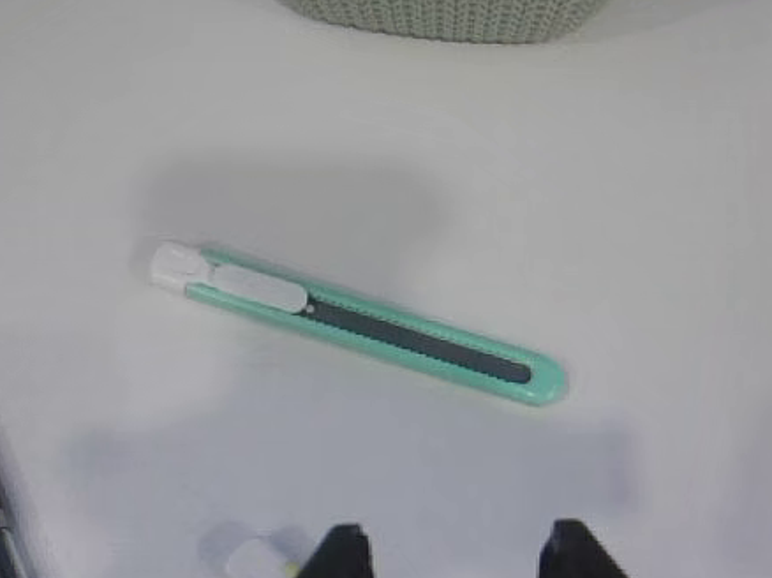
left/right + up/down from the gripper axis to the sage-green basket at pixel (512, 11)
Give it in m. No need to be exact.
Right: 0.02 metres, then up: 0.06 metres.
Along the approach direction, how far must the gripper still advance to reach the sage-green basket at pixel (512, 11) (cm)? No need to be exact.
19 centimetres.
